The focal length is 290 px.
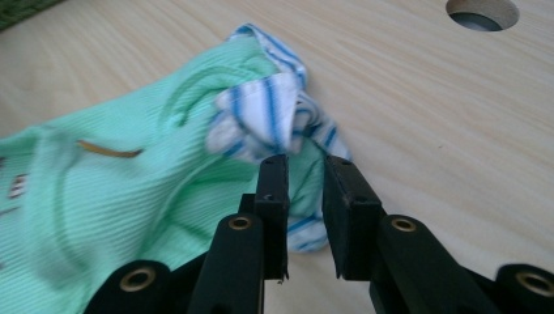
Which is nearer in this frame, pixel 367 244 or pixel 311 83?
pixel 367 244

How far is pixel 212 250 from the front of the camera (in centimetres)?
6.1

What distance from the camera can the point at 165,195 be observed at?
0.122 metres

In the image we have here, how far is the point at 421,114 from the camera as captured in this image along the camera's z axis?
0.172m

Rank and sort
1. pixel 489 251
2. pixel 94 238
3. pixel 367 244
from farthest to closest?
1. pixel 489 251
2. pixel 94 238
3. pixel 367 244

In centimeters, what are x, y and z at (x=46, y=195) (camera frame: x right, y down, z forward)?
(-10.5, 1.8, 12.9)

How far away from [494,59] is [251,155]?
0.181 metres

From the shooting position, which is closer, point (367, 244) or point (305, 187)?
point (367, 244)

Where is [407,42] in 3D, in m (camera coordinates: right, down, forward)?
(0.094, -0.082, 0.203)

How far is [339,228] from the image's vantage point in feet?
0.260

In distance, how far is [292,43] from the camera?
0.212m

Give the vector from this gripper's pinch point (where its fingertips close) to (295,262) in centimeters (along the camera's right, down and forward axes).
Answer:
(0.0, 4.3, 2.1)

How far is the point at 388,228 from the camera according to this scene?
0.067m

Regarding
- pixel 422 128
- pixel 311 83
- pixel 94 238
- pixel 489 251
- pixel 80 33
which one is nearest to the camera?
pixel 94 238

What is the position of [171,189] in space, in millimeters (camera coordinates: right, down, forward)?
(-46, 14, 123)

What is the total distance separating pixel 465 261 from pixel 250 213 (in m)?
0.116

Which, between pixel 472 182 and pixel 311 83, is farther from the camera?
pixel 311 83

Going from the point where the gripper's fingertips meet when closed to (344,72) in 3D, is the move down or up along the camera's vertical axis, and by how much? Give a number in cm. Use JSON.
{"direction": "up", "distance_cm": 6.4}

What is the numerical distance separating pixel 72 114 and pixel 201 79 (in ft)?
0.327

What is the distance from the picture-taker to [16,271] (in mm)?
143

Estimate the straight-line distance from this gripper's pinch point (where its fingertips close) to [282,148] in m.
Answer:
0.014

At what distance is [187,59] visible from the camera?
21.4 cm

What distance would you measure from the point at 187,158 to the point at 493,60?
20.5cm

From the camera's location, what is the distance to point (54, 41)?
24.0 cm

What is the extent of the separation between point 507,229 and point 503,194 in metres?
0.018

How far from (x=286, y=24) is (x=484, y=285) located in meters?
0.214

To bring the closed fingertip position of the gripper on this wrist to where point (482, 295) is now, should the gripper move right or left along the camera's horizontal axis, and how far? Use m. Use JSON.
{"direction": "right", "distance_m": 0.027}
